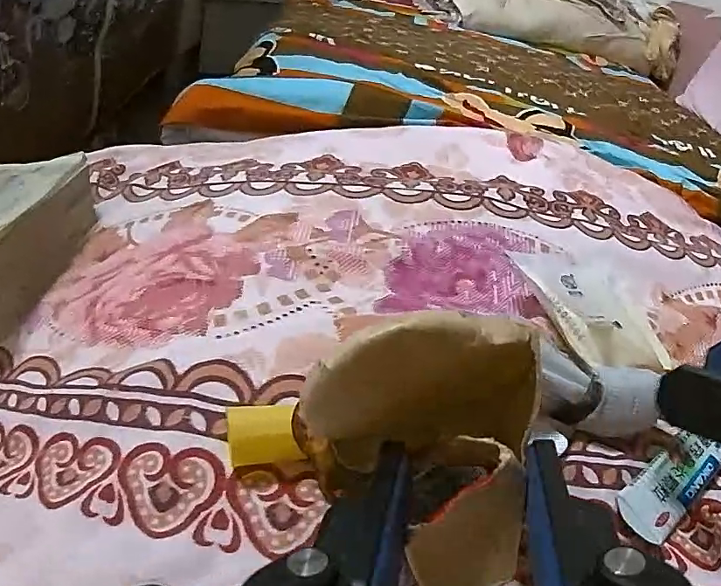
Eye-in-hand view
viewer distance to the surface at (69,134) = 100.3 centimetres
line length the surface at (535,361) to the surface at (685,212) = 28.4 centimetres
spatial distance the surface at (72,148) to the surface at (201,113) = 69.2 centimetres
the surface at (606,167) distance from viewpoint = 32.0 centimetres
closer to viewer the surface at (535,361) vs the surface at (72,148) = the surface at (535,361)
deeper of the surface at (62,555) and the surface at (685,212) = the surface at (685,212)
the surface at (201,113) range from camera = 54.7 centimetres
